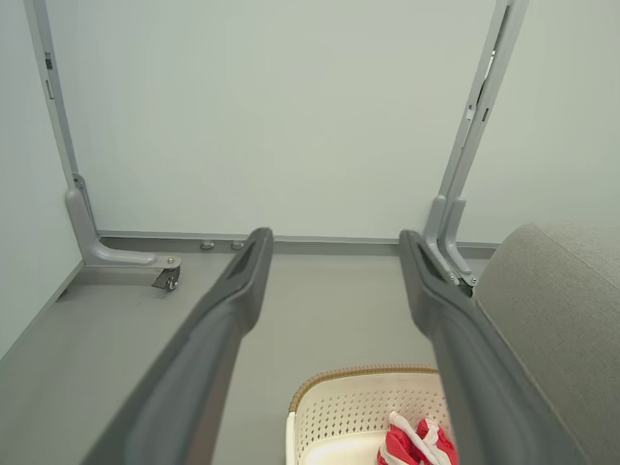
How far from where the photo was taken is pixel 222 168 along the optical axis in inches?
31.67

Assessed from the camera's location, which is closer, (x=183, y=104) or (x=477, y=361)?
(x=477, y=361)

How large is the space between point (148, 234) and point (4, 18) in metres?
0.531

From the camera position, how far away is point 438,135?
2.699 ft

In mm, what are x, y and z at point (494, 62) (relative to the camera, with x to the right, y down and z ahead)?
(461, -427, 743)

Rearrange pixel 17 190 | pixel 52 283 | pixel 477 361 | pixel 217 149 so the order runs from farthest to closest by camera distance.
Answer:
pixel 217 149
pixel 52 283
pixel 17 190
pixel 477 361

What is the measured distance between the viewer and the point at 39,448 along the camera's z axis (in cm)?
48.7

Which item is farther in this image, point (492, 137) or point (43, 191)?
point (492, 137)

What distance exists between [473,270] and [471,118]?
1.533 ft

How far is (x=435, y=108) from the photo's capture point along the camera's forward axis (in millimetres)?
785

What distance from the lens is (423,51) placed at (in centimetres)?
71.3

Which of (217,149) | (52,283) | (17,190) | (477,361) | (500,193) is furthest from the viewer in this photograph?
(500,193)

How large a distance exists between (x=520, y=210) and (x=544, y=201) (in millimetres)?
81

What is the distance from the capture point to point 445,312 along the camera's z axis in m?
0.074

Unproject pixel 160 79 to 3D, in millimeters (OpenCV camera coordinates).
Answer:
(-324, -333, 682)

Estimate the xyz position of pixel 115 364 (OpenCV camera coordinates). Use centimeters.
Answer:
(-37.4, 25.4, 62.1)

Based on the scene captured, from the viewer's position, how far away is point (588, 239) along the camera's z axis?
0.525 meters

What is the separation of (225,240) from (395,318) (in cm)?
54.7

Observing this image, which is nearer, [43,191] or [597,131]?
[43,191]

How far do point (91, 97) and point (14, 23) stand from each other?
8.27 inches

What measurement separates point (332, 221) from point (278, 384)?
46.3 centimetres

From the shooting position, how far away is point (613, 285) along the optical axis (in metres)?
0.441

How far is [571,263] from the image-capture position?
0.504m
